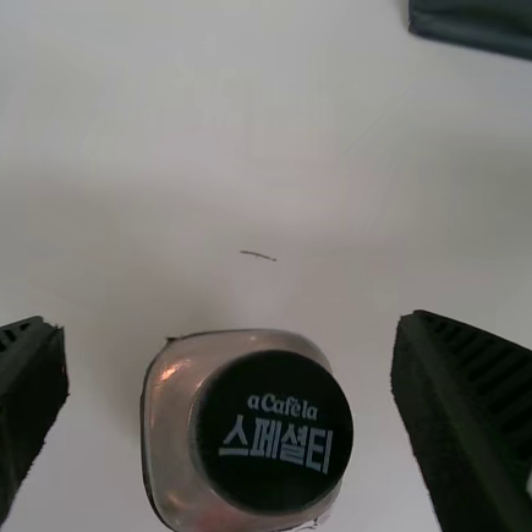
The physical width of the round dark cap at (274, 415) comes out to 3.8 centimetres.
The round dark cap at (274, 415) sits 11.4 centimetres from the camera.
